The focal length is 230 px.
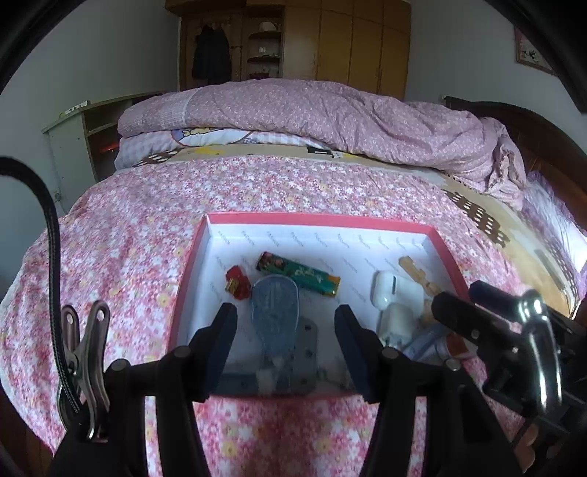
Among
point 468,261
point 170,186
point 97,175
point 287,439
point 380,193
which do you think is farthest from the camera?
point 97,175

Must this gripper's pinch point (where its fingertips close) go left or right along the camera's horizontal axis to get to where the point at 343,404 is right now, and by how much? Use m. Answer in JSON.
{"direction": "right", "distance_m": 0.045}

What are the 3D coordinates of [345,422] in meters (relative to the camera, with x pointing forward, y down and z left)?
(0.128, 0.128, -0.046)

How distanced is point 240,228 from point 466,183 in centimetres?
86.0

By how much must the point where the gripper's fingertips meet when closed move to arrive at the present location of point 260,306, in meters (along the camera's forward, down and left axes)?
(0.041, 0.008, 0.018)

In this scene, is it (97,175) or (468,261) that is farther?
(97,175)

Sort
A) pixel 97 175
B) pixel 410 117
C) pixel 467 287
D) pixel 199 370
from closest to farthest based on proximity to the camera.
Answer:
pixel 199 370 < pixel 467 287 < pixel 410 117 < pixel 97 175

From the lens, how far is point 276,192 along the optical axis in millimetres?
331

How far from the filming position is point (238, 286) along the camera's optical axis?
0.191 m

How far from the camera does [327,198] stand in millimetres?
344

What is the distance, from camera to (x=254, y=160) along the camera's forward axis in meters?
0.440

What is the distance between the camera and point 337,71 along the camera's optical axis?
200.6 centimetres

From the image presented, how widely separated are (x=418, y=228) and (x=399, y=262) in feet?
0.185

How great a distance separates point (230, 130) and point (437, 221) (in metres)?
0.600

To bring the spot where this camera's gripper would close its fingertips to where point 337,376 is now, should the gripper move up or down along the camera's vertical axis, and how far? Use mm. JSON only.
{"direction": "down", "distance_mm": 63}

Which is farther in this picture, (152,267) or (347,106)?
(347,106)

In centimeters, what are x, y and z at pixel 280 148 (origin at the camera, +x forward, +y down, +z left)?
(61.0, -29.8, 1.0)

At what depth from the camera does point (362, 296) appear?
0.204 metres

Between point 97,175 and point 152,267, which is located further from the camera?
point 97,175

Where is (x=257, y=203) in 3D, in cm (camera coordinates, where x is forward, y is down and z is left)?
(30.9, -6.7, 3.7)

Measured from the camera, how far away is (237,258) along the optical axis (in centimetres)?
22.3

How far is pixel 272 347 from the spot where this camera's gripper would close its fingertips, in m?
0.037

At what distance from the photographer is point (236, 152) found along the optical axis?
56.8cm

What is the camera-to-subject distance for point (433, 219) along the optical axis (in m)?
0.332

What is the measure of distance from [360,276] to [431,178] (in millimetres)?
589

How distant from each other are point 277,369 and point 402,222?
8.43 inches

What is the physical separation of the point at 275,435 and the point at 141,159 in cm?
78.9
